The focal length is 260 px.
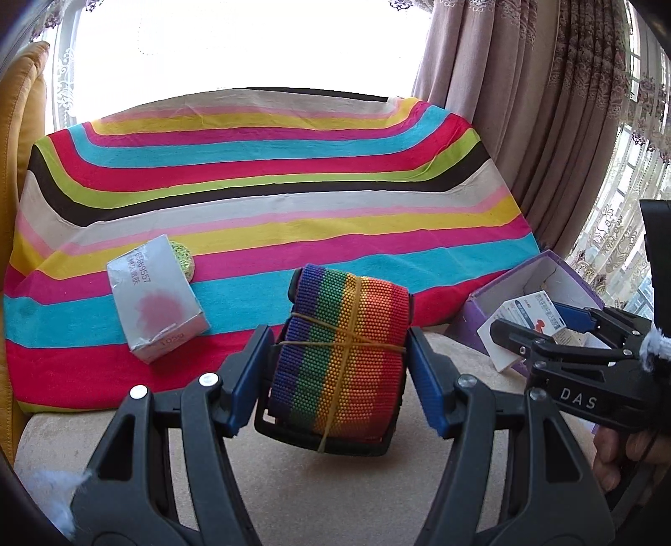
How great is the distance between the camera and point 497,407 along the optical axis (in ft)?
0.204

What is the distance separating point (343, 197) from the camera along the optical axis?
1.294 ft

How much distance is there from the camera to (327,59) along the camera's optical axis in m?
0.524

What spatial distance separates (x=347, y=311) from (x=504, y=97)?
2.089ft

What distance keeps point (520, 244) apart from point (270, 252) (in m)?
0.415

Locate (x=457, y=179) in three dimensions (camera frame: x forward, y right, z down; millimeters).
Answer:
(480, 249, -176)

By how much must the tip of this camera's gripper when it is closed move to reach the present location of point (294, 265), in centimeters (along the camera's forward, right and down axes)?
(13.0, -4.4, -3.4)

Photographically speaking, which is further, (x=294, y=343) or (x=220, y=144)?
(x=220, y=144)

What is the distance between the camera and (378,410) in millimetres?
86

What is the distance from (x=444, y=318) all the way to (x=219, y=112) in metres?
0.587

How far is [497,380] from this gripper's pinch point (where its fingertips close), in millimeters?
121

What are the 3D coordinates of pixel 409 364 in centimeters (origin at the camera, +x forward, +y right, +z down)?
(10.1, 3.0, 4.2)

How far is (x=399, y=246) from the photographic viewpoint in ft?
1.021

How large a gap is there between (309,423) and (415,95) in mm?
760

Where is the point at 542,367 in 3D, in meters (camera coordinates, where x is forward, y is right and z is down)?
(0.086, 0.097, 0.048)

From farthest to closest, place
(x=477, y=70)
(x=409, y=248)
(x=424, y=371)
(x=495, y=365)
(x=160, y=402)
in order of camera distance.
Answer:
(x=477, y=70) → (x=409, y=248) → (x=495, y=365) → (x=424, y=371) → (x=160, y=402)

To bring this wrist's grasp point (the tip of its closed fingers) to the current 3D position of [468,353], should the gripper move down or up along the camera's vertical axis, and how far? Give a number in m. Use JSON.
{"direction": "down", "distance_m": 0.038}

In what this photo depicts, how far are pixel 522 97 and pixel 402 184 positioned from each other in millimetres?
510

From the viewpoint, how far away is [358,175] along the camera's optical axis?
0.481 metres

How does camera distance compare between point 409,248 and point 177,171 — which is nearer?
point 409,248

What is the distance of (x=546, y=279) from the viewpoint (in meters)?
0.382

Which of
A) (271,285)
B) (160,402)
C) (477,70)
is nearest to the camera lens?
(160,402)

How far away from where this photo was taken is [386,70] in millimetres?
583

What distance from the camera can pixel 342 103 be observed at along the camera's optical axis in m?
0.593

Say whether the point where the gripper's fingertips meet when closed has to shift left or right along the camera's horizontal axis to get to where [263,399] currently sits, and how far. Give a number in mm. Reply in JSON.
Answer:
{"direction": "left", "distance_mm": 29}

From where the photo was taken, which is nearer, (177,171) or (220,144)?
(177,171)

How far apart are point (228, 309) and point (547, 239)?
108.9 centimetres
